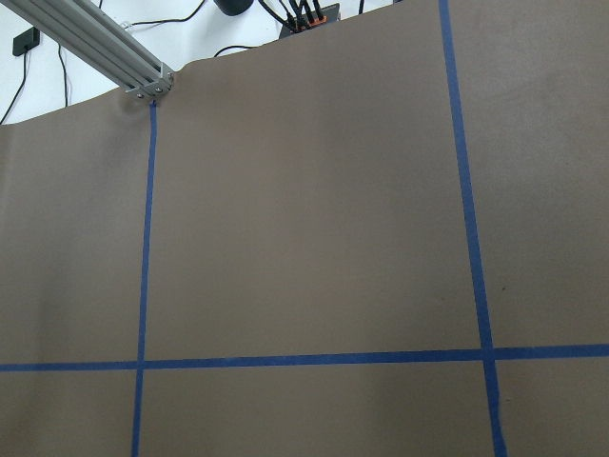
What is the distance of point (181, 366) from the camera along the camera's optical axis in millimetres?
512

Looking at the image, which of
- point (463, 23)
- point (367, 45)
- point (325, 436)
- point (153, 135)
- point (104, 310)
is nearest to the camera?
point (325, 436)

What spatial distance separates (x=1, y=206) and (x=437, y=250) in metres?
0.685

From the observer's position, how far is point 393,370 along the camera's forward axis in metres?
0.421

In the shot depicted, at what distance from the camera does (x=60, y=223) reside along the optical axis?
0.647m

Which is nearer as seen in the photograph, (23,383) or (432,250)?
(432,250)

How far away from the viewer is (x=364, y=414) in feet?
1.383

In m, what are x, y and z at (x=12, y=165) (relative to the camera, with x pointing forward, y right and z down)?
(0.724, -0.483, -0.102)

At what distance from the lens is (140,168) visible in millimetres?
611

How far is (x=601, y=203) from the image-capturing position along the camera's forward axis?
387 mm

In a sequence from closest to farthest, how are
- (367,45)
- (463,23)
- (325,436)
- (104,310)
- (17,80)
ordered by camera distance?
(325,436), (463,23), (367,45), (104,310), (17,80)

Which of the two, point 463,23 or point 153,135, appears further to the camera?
point 153,135

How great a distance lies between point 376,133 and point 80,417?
0.502 meters

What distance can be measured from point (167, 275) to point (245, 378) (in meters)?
0.165

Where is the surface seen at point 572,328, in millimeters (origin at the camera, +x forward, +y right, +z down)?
(374, 228, 87)

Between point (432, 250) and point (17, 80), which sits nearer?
point (432, 250)

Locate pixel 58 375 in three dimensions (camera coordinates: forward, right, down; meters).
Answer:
(0.580, -0.326, 0.197)

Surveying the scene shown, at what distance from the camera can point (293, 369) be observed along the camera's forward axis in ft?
1.507

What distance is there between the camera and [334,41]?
1.761 ft

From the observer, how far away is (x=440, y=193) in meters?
0.444

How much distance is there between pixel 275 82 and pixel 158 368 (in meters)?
0.380

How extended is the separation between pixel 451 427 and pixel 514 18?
1.353 ft

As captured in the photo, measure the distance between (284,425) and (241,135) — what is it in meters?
0.342
